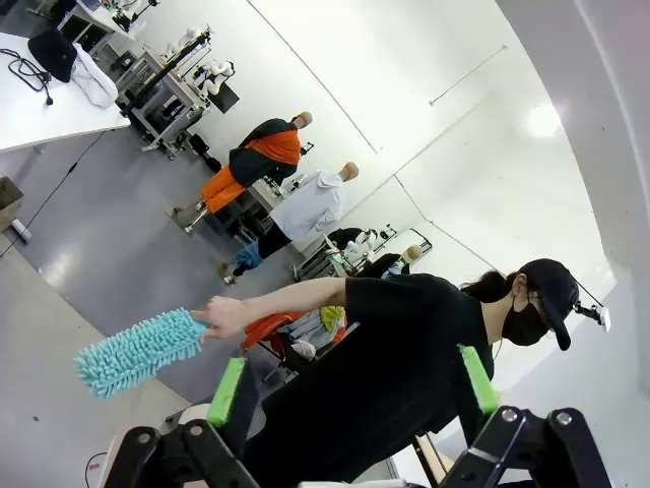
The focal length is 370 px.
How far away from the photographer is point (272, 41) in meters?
5.173

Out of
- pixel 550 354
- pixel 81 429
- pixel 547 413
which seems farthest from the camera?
pixel 547 413

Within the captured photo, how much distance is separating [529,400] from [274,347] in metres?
2.058

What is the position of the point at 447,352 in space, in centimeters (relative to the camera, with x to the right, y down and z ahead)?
(28.4, 24.2, 81.6)

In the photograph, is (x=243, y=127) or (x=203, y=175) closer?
(x=203, y=175)

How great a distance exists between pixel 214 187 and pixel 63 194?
1.561 meters

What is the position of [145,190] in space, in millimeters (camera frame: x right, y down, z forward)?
(-1732, -564, 3206)

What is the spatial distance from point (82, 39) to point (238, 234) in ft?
10.558

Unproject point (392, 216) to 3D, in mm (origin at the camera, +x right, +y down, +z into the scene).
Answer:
(1224, -626, 6784)

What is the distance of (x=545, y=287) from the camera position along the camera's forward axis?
791 millimetres

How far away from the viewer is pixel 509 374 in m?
2.028

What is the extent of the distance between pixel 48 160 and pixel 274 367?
2.423m

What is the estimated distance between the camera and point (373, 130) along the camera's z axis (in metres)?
6.055

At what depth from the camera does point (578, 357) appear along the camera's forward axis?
198.7cm

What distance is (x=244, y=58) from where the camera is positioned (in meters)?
5.212

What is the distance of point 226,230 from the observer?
4.264 metres

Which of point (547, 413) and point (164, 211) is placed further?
point (164, 211)

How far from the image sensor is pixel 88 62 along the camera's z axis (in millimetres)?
1204

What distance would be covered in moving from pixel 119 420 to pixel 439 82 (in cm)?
648.0

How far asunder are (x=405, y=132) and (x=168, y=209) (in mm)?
4370

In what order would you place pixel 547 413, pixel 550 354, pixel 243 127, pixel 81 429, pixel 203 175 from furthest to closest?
pixel 243 127
pixel 203 175
pixel 547 413
pixel 550 354
pixel 81 429

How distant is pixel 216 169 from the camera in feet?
18.965

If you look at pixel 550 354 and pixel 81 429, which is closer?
pixel 81 429
